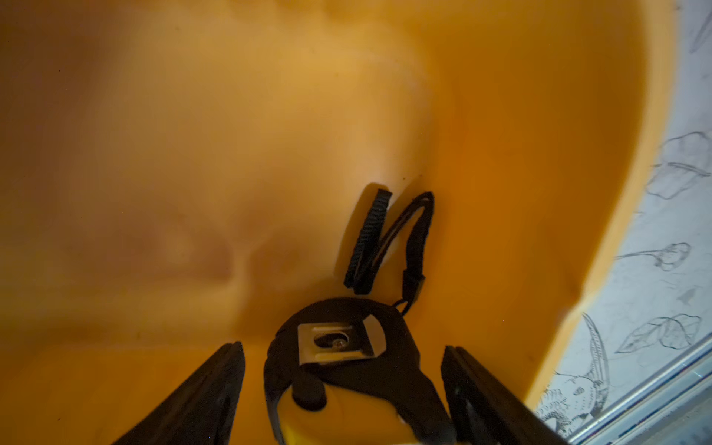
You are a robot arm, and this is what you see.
Operator: Checking: how far is point x=515, y=282 from my camera right now?
A. 13.0 cm
B. 7.9 cm
Robot: B.
Operator: Checking: how far is point x=199, y=390 from my camera right now?
A. 3.8 cm
B. 2.1 cm
C. 6.8 cm
D. 1.1 cm
Robot: C.
Operator: Checking: how far is point x=398, y=175 from my camera right now?
A. 10.9 cm
B. 7.3 cm
Robot: A.
Operator: Checking: how far is point x=223, y=132 from my camera right now?
A. 14.1 cm
B. 9.5 cm
Robot: B.
Operator: Checking: how far is point x=501, y=274 from my camera right now?
A. 12.2 cm
B. 3.9 cm
C. 5.7 cm
D. 8.4 cm
Robot: D.
Operator: Checking: how far is point x=515, y=353 from my camera right now?
A. 4.8 cm
B. 20.1 cm
C. 7.8 cm
D. 12.5 cm
Robot: C.
Operator: How far from point x=439, y=154 is point x=501, y=274?
A. 5.1 cm
B. 7.6 cm
Robot: A.
